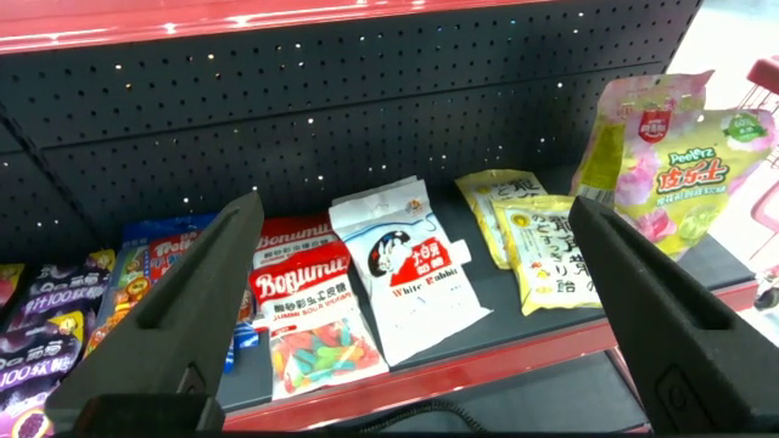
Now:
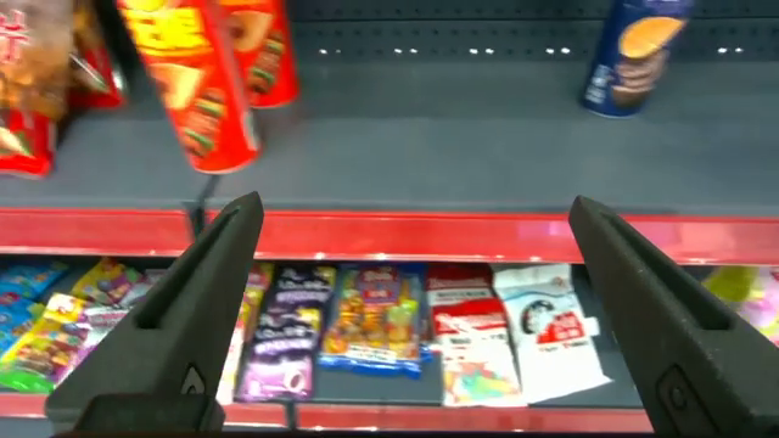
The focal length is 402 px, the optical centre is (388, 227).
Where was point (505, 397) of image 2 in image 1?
[359, 366]
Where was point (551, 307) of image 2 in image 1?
[407, 237]
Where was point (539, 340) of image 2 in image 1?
[394, 280]
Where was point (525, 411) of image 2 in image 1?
[387, 378]
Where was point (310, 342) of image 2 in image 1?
[69, 360]
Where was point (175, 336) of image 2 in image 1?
on the gripper
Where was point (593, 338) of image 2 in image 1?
[464, 266]
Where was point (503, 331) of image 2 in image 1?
[343, 279]
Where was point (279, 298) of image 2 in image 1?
[27, 310]
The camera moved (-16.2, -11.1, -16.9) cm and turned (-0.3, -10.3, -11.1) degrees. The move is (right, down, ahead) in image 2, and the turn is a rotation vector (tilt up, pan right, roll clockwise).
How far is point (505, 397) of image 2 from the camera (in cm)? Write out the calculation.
Match in image 1: (359, 366)
Lens distortion: small
Without the rotation = (359, 366) rotated by (0.3, 10.3, 11.1) degrees = (405, 362)
Parallax in x = 405 - 505 = -100 px
Pixels from centre = 405 - 388 = 17 px
Depth = (focal length * move right - pixels from centre * move ahead) / parallax = (402 * (-16.2) - 17 * (-16.9)) / (-100) = (-6512.4 - (-287.3)) / (-100) = -6225.1 / (-100) = 62.3 cm
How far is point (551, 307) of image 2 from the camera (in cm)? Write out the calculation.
Match in image 1: (407, 237)
Lens distortion: small
Without the rotation = (407, 237) rotated by (0.3, 10.3, 11.1) degrees = (478, 246)
Parallax in x = 478 - 551 = -73 px
Pixels from centre = 478 - 388 = 90 px
Depth = (focal length * move right - pixels from centre * move ahead) / parallax = (402 * (-16.2) - 90 * (-16.9)) / (-73) = (-6512.4 - (-1521)) / (-73) = -4991.4 / (-73) = 68.4 cm
